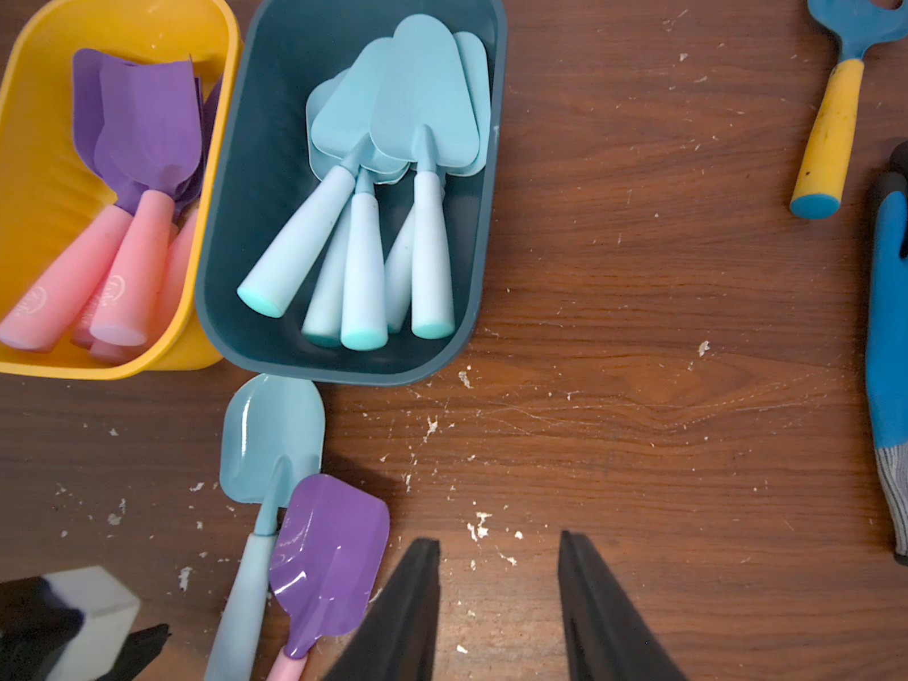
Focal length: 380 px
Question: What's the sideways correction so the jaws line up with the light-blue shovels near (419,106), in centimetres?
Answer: Left by 5.1 cm

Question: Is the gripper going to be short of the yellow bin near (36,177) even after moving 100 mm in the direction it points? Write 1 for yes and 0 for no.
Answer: 1

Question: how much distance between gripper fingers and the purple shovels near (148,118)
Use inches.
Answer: 14.6 in

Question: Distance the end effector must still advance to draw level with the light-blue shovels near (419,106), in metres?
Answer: 0.250 m

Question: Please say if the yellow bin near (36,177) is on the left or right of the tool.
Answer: Left

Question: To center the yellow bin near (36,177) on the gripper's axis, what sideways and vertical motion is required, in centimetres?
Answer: Left by 32.5 cm, up by 6.4 cm

